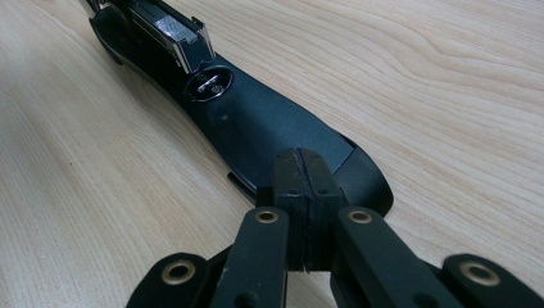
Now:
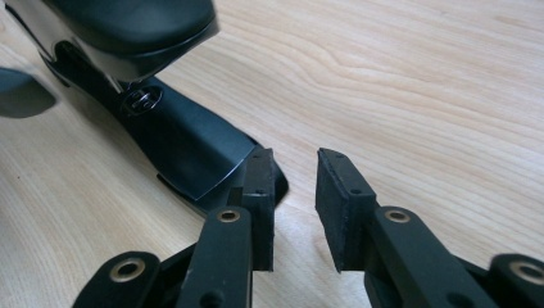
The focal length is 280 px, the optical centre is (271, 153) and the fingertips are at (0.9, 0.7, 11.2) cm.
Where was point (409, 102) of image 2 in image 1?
[539, 103]
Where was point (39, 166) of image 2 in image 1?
[92, 152]
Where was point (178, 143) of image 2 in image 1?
[253, 137]
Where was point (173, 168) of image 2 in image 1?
[247, 167]
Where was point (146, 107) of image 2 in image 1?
[214, 92]
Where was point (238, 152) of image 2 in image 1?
[333, 154]
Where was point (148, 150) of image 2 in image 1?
[217, 143]
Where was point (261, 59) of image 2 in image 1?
[340, 43]
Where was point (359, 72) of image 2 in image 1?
[467, 63]
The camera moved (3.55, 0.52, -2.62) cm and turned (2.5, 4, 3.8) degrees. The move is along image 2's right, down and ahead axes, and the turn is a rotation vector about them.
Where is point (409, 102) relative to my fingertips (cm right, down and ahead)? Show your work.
In image 1: (539, 103)
Lens distortion: small
Without the rotation = (539, 103) rotated by (-2.5, -4, -3.8) degrees = (499, 102)
Parallax in x = 499 - 409 = 90 px
Pixels from centre = 499 - 271 = 228 px
Depth = (focal length * move right - pixels from centre * move ahead) / parallax = (280 * 3.55 - 228 * (-2.62)) / 90 = (994 - (-597.36)) / 90 = 1591.36 / 90 = 17.7 cm
Right of the camera = (x - centre x) * depth / focal length = (409 - 271) * 17.7 / 280 = 8.7 cm
Down from the camera = (y - centre y) * depth / focal length = (102 - 153) * 17.7 / 280 = -3.2 cm
From the fingertips = (right, down, depth) - fingertips = (8.7, -3.2, 17.7) - (0.9, 0.7, 11.2) = (7.8, -3.9, 6.5) cm
Would the fingertips close on that exact spot? no
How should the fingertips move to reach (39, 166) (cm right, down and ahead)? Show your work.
In image 1: (92, 152)
Lens distortion: small, but the parallax is too slight for a reliable depth
Estimated depth ~ 17.6 cm
Right of the camera ~ -14.8 cm
Down from the camera ~ 0.8 cm
From the fingertips = (right, down, depth) - fingertips = (-14.8, 0.8, 17.6) - (0.9, 0.7, 11.2) = (-15.7, 0.1, 6.4) cm
Would the fingertips close on that exact spot? no
